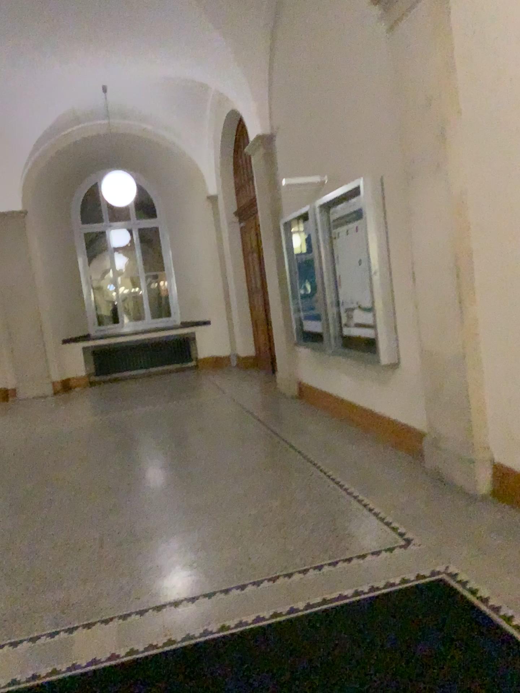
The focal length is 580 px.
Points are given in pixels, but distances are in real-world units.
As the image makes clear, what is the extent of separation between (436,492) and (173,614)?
6.31 ft

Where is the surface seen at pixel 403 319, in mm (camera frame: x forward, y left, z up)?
(4465, -1121, 151)

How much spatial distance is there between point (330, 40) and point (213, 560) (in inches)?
169

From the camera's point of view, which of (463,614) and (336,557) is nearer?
(463,614)

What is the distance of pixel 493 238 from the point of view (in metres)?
3.27

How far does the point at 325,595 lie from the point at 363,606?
0.20 metres

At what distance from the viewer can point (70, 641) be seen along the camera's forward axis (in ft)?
8.42

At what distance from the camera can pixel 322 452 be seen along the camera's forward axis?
4.98 m

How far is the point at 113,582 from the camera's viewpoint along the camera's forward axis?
3086mm

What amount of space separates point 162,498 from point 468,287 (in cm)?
262

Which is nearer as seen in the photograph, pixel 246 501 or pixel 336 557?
pixel 336 557

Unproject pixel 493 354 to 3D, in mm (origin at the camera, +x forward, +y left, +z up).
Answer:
(3424, -1390, -93)

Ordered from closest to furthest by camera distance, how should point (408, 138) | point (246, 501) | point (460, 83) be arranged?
point (460, 83) < point (408, 138) < point (246, 501)

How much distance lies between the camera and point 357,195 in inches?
185

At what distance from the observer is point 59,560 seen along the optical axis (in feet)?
11.3

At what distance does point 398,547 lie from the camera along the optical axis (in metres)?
3.09

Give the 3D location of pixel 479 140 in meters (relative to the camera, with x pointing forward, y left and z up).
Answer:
(3.24, -1.24, 1.11)

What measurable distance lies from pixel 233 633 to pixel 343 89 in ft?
13.6

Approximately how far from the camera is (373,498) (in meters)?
3.82

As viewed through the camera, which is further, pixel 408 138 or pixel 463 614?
pixel 408 138

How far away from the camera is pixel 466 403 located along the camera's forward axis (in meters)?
3.63

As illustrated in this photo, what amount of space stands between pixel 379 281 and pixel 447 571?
8.16 feet

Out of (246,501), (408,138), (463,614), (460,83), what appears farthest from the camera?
(246,501)
